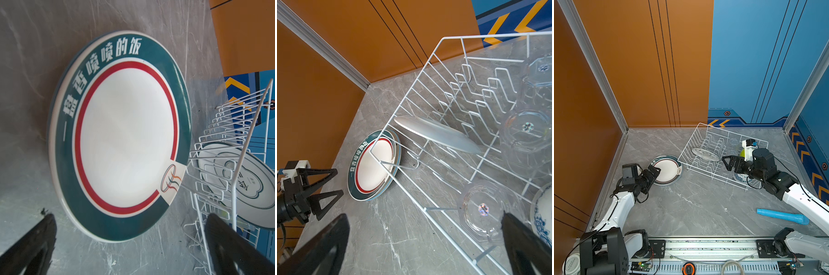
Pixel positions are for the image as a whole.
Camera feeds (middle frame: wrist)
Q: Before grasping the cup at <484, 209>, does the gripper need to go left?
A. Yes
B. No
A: B. No
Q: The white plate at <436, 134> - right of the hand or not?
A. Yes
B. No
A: A. Yes
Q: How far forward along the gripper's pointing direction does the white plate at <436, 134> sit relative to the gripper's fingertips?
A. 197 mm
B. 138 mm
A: B. 138 mm
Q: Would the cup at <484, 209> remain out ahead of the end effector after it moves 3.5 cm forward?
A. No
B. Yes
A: B. Yes
